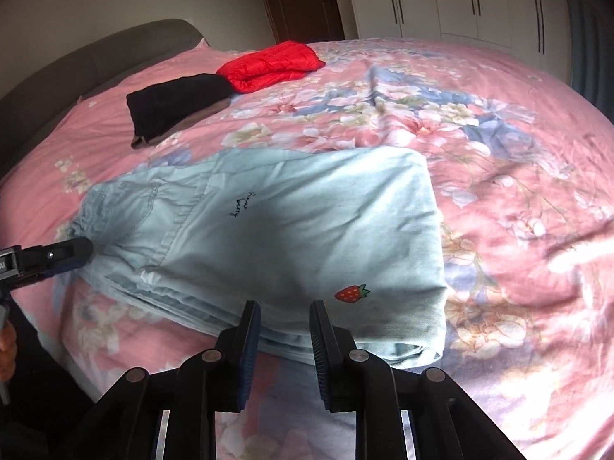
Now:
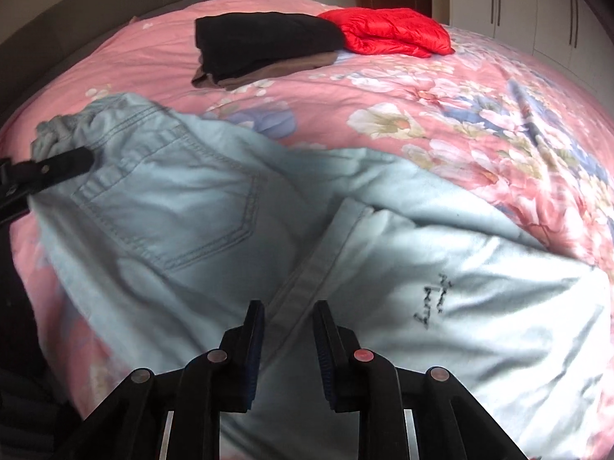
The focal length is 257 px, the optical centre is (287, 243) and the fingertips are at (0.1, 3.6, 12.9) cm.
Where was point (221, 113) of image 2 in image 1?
[150, 162]
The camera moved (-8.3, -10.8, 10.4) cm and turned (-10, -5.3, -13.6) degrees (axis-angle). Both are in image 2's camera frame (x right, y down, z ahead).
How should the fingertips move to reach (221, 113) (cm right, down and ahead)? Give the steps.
Match in image 1: (150, 162)
Lens distortion: too large to triangulate
Depth ≈ 28.5 cm
Right of the camera ≈ -8.2 cm
Down from the camera ≈ -16.4 cm
From the fingertips = (right, down, depth) − fingertips = (-8.2, -16.4, 28.5) − (0.1, 3.6, 12.9) = (-8.3, -20.0, 15.6) cm
Between the fingers? no
